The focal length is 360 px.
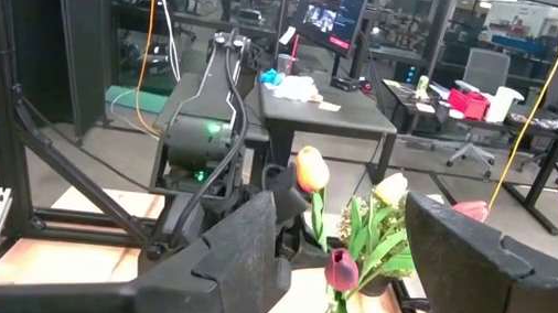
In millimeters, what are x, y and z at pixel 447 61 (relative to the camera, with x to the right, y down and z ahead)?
(1763, -1001, 3556)

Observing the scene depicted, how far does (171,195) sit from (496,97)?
247.6 cm

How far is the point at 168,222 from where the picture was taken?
1.092 ft

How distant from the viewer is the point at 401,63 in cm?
342.1

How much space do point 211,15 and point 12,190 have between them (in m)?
3.06

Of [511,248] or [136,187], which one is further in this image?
[136,187]

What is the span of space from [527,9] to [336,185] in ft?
9.07

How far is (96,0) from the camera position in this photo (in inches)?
109.50

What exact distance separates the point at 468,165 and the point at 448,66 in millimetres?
1063

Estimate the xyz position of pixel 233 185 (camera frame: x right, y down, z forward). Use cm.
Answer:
(-4.5, 2.9, 36.5)

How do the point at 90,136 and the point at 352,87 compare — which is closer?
the point at 352,87

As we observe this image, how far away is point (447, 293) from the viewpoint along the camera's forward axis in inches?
3.09

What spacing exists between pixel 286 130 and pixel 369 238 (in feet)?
2.30

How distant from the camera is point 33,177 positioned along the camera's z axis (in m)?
2.28

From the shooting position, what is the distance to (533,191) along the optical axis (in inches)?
112.18

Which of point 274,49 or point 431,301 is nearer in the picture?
point 431,301

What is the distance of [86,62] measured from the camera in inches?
109.44

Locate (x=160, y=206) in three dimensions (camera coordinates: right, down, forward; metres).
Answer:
(-0.270, 0.114, 0.852)

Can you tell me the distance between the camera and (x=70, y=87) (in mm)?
2647

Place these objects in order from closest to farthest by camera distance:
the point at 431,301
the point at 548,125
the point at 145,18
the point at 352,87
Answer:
the point at 431,301
the point at 352,87
the point at 548,125
the point at 145,18

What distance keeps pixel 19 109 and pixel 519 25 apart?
424.3cm

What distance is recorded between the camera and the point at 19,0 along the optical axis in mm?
2294

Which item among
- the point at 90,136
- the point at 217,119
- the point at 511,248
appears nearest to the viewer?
the point at 511,248
